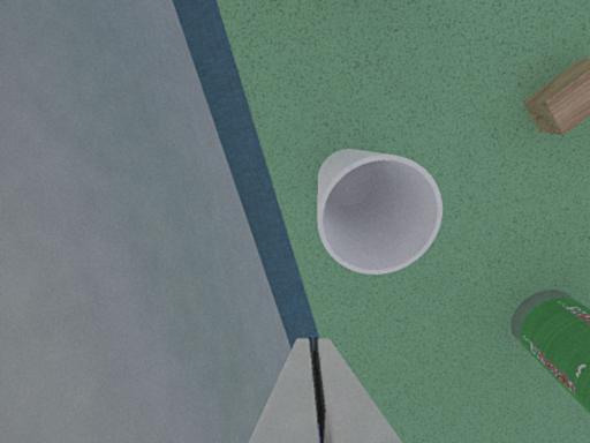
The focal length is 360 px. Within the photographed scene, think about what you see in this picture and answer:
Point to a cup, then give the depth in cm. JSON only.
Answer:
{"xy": [376, 210], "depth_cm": 29.2}

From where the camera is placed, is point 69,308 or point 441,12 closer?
point 441,12

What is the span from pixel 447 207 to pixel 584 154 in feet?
0.417

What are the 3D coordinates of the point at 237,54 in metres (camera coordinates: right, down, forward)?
(-0.045, -0.131, 0.282)

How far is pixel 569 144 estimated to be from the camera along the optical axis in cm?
31.6

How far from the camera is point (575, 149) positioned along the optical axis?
318 mm

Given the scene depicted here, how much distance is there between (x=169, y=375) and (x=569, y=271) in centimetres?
46.3

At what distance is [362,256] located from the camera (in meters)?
0.239

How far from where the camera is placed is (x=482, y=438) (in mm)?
427

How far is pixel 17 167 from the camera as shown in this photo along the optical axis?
0.297m

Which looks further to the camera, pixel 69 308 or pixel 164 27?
pixel 164 27

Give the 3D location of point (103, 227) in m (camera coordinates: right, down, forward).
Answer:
(-0.210, 0.007, 0.392)

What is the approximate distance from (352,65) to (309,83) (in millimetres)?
37

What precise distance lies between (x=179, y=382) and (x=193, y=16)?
1.007m

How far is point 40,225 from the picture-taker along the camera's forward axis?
304mm

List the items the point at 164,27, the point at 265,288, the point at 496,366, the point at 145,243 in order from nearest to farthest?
1. the point at 496,366
2. the point at 145,243
3. the point at 164,27
4. the point at 265,288

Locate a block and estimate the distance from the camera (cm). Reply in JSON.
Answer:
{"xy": [562, 100], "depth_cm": 27.6}

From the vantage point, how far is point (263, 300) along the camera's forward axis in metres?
1.152

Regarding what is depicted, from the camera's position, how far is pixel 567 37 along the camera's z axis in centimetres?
28.8
